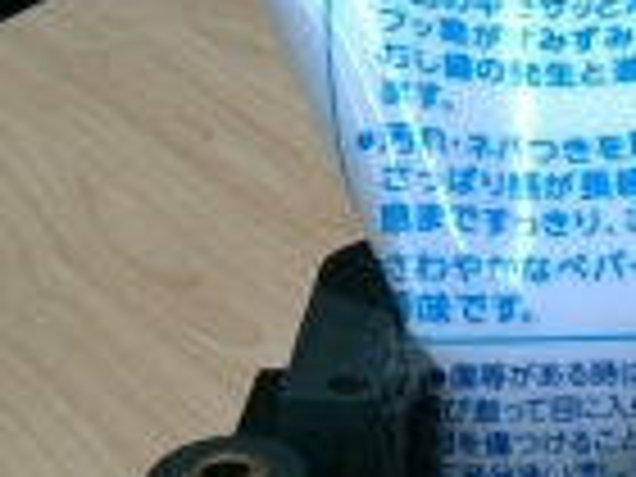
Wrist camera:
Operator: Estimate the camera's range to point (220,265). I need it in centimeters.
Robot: It's roughly 41.1 cm from the lens.
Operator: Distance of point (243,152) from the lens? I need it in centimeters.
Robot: Close to 46.2 cm.
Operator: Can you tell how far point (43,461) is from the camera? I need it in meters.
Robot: Roughly 0.354 m.
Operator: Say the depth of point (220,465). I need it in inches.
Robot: That's 2.9 in.
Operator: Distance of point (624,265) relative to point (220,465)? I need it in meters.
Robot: Approximately 0.037 m.
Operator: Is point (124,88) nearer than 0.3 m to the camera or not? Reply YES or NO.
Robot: NO
